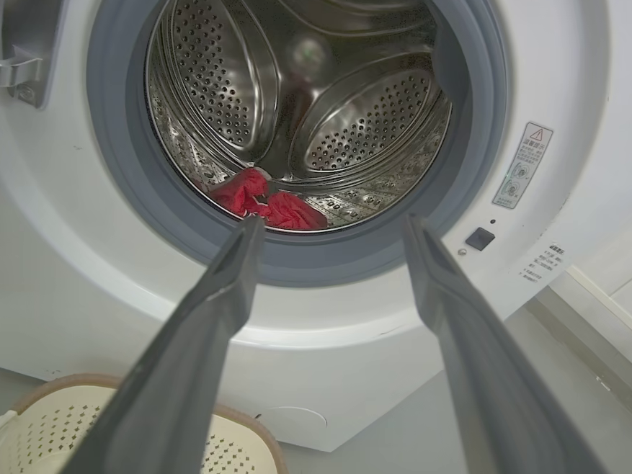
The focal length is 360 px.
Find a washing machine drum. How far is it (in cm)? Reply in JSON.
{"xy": [299, 78], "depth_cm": 64.6}
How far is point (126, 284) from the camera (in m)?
0.368
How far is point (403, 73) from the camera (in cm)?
65.3
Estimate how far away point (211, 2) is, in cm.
58.9
